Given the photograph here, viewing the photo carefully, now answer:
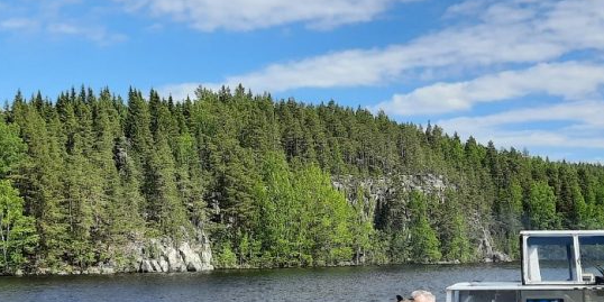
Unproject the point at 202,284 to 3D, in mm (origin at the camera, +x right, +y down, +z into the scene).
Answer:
(-9483, 12918, 79236)

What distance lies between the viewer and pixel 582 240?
49.8ft

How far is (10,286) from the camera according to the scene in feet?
246

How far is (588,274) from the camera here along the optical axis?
1487 centimetres

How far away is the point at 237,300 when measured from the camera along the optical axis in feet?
196

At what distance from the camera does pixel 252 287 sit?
241 feet

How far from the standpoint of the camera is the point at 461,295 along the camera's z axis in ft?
48.5

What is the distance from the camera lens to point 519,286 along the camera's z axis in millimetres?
14491

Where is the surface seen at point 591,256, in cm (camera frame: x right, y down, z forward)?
(554, 202, 1505)

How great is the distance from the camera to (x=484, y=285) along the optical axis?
49.5 ft

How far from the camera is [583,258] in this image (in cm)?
1505

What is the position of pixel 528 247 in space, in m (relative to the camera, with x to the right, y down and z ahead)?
(4.40, 1.88, 15.39)
